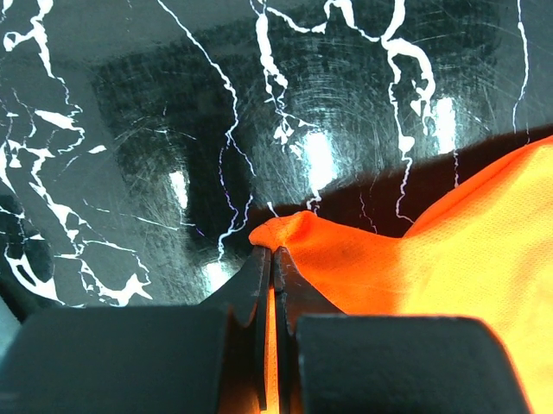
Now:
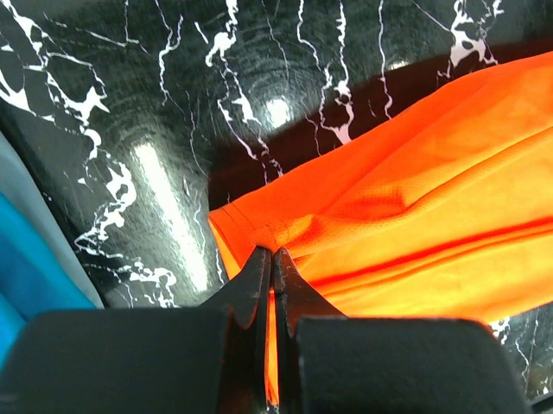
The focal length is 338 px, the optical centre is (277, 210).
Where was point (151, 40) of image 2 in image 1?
[211, 223]
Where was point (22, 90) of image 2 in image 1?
[51, 279]
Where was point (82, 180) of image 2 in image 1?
hidden
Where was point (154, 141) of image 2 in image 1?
hidden
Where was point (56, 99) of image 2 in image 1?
[90, 287]
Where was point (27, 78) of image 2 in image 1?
[57, 266]
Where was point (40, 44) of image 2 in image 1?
[76, 231]
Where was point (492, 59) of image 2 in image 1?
out of view
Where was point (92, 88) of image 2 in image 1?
[134, 275]
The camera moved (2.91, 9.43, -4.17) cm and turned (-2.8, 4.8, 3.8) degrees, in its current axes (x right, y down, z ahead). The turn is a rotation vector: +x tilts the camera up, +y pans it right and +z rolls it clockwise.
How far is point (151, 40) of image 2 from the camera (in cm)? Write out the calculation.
Match in image 1: (211, 223)
Lens distortion: small
Without the rotation = (211, 223) rotated by (2.8, -4.8, -3.8) degrees = (182, 212)
Shift in y = 212 - 40 = 172 px
Pixels from centre = 212 - 210 = 2 px
Depth = (focal length × move down - pixels from centre × move ahead) / shift = (338 × 9.43 - 2 × (-4.17)) / 172 = (3187.34 - (-8.34)) / 172 = 3195.68 / 172 = 18.6 cm
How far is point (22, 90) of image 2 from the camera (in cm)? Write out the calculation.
Match in image 1: (51, 279)
Lens distortion: small
Without the rotation = (51, 279) rotated by (2.8, -4.8, -3.8) degrees = (15, 282)
Shift in y = 282 - 90 = 192 px
Pixels from centre = 282 - 210 = 72 px
Depth = (focal length × move down - pixels from centre × move ahead) / shift = (338 × 9.43 - 72 × (-4.17)) / 192 = (3187.34 - (-300.24)) / 192 = 3487.58 / 192 = 18.2 cm
